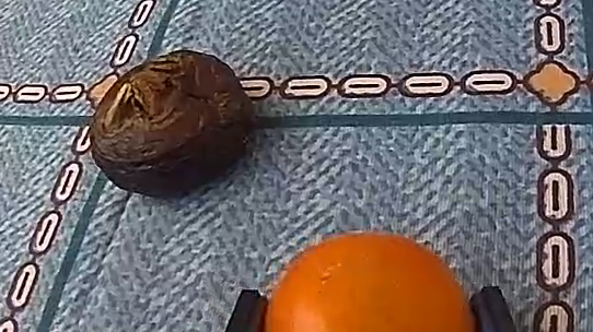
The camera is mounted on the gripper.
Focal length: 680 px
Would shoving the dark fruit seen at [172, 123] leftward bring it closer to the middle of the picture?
no
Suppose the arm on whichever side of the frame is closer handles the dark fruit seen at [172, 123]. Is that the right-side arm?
no
